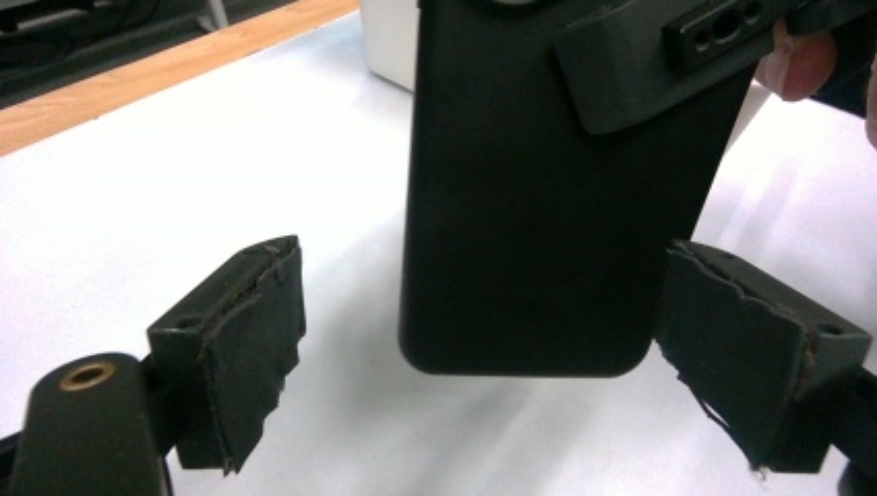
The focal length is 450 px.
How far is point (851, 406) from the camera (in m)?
0.061
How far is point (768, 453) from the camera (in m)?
0.066
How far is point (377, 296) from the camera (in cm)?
23.1
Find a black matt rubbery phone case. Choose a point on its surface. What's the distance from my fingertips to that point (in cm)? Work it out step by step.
Where the fingertips would meet: pixel (479, 274), depth ~ 11.2 cm
Black matt rubbery phone case: pixel (553, 207), depth ~ 10.7 cm
Forward = object depth - fingertip depth = 10.7 - 11.2 = -0.5 cm
Right of the fingertips ~ 1.7 cm
Down from the fingertips ~ -1.6 cm
Straight-line distance = sqrt(forward**2 + right**2 + down**2) = sqrt((-0.5)**2 + 1.7**2 + (-1.6)**2) = 2.4 cm
